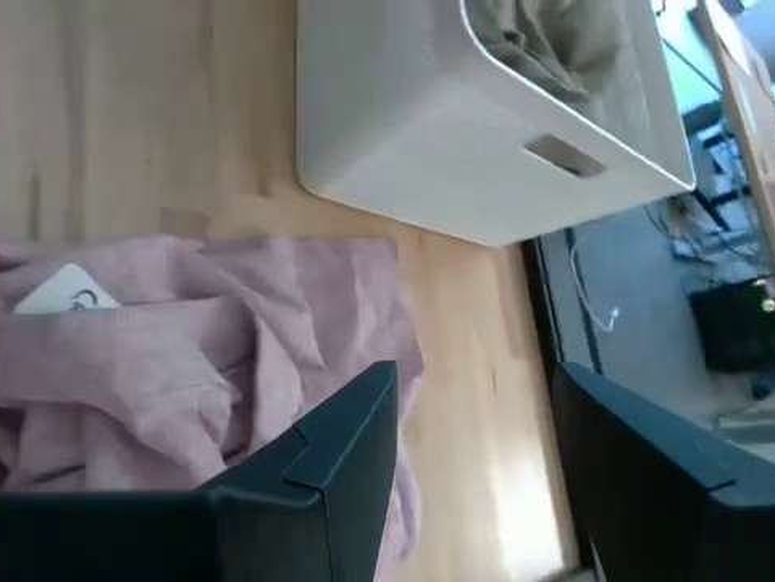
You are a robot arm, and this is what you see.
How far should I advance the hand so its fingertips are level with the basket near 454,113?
Roughly 251 millimetres ahead of the tips.
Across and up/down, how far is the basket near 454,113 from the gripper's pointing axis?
Shift 4 millimetres right and 45 millimetres up.
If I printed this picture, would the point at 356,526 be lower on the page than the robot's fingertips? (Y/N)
Y.
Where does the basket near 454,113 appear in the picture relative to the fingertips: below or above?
In the picture, the basket near 454,113 is above the fingertips.
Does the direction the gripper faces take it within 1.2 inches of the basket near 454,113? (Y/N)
N.
